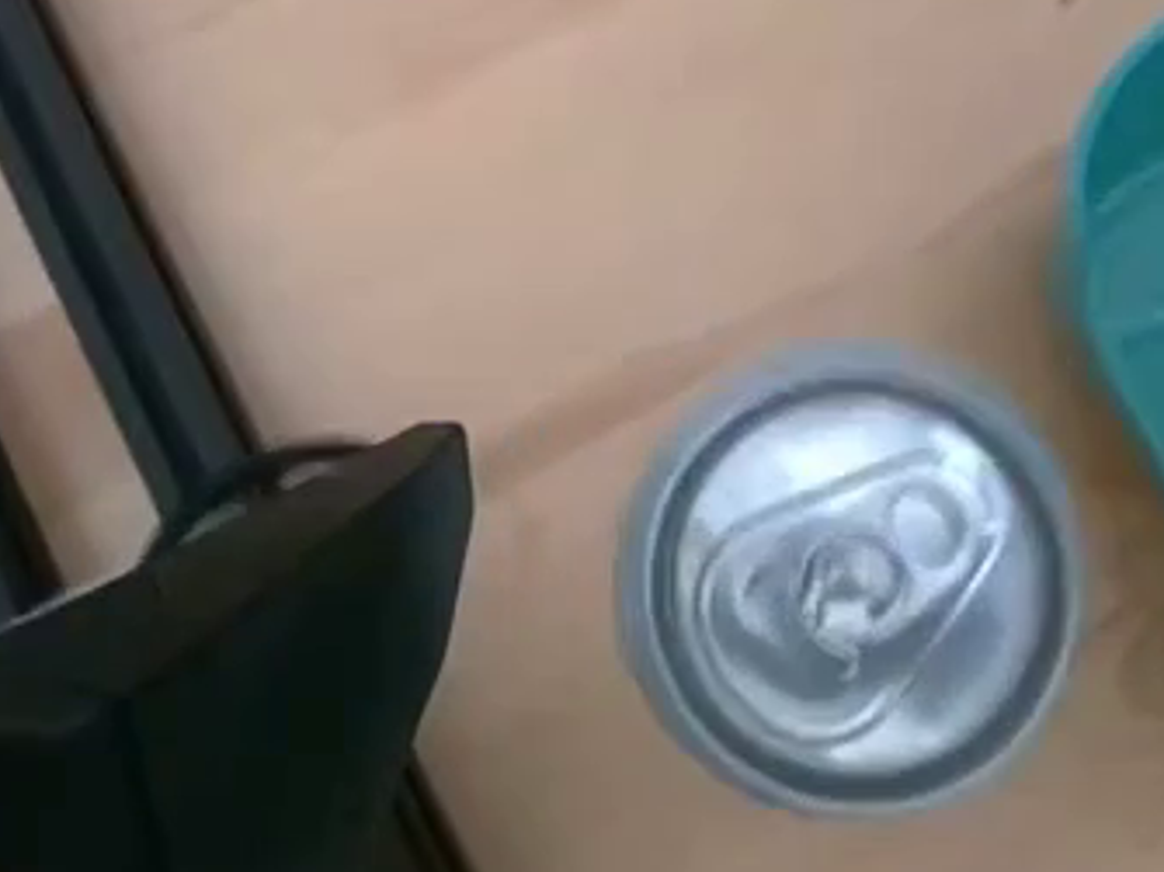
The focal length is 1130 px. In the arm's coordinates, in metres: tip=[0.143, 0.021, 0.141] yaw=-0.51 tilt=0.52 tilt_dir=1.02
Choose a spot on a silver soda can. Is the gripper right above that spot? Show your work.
Silver soda can: at (846, 581)
Spot straight below the gripper: (818, 473)
Gap right in the image ≈ 0.003 m
Gap up in the image ≈ -0.014 m
Image right, in the arm's axes = (cos(yaw), sin(yaw)) = (cos(-0.51), sin(-0.51)) = (0.873, -0.488)
Image up, in the arm's axes = (-sin(yaw), cos(yaw)) = (0.488, 0.873)
Move = gap right × image right + gap up × image up = 0.003 × (0.873, -0.488) + (-0.014) × (0.488, 0.873) = (-0.004, -0.014) m
Goal = tip + move = (0.143, 0.021) + (-0.004, -0.014) = (0.139, 0.007) m
Length of the move = √((-0.004)² + (-0.014)²) = 0.015 m
Lined up (within 0.02 m)? 0.015 < 0.02, so yes
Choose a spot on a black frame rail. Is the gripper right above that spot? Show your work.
Black frame rail: at (88, 241)
Spot straight below the gripper: (818, 473)
Gap right in the image ≈ -0.159 m
Gap up in the image ≈ 0.052 m
Image right, in the arm's axes = (cos(yaw), sin(yaw)) = (cos(-0.51), sin(-0.51)) = (0.873, -0.488)
Image up, in the arm's axes = (-sin(yaw), cos(yaw)) = (0.488, 0.873)
Move = gap right × image right + gap up × image up = -0.159 × (0.873, -0.488) + 0.052 × (0.488, 0.873) = (-0.113, 0.123) m
Goal = tip + move = (0.143, 0.021) + (-0.113, 0.123) = (0.030, 0.144) m
Length of the move = √((-0.113)² + 0.123²) = 0.167 m
Lined up (within 0.02 m)? 0.167 ≥ 0.02, so no
